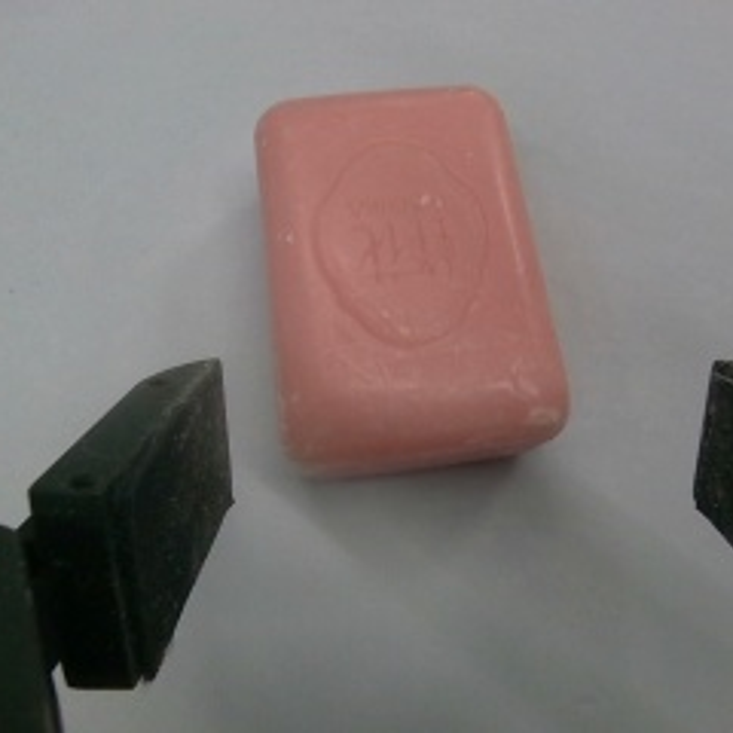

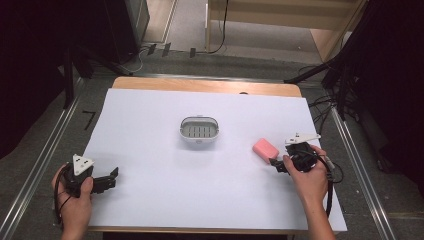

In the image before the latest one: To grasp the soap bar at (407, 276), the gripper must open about 4.9 cm.
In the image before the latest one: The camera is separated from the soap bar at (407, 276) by 11.9 cm.
